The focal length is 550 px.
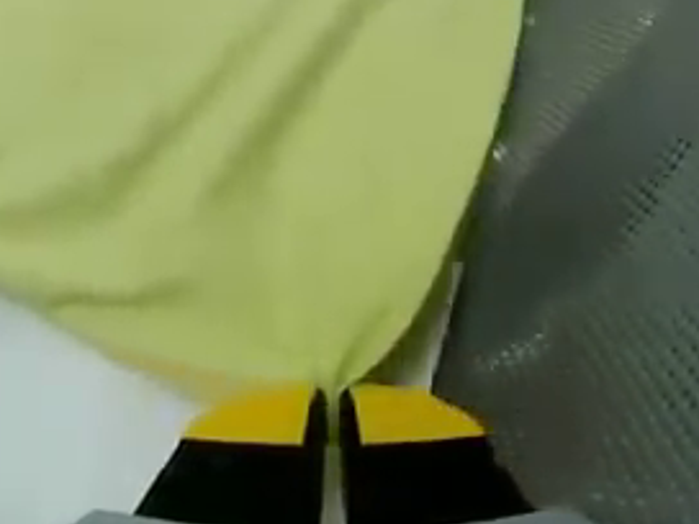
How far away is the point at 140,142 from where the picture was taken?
0.155 meters

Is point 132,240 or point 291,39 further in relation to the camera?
point 291,39

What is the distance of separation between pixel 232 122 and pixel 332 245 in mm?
49

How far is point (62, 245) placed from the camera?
0.143m

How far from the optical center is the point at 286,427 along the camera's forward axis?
97 millimetres

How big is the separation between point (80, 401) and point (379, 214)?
104 mm

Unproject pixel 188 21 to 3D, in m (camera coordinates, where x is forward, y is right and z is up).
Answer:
(0.171, -0.057, 0.082)

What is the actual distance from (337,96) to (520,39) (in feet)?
0.287

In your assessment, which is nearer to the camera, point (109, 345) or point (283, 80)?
point (109, 345)

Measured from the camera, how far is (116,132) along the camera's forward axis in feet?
0.506

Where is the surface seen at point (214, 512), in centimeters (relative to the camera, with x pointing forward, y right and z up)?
(7.3, -1.9, -3.8)

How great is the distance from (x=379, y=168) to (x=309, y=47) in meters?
0.049

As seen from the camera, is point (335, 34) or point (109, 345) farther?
point (335, 34)

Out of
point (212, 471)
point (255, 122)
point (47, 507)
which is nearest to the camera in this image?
point (212, 471)

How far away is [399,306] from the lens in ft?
0.513

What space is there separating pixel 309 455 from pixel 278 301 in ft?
0.207

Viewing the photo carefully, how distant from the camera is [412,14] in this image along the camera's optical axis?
191mm

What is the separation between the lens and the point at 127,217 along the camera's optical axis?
149 mm

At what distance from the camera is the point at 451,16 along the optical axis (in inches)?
7.66

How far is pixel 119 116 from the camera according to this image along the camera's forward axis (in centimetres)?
15.6

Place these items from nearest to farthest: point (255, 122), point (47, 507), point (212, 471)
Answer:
1. point (212, 471)
2. point (47, 507)
3. point (255, 122)

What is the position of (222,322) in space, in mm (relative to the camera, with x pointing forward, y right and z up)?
(145, -34, -17)

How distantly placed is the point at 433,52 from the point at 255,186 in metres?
0.085
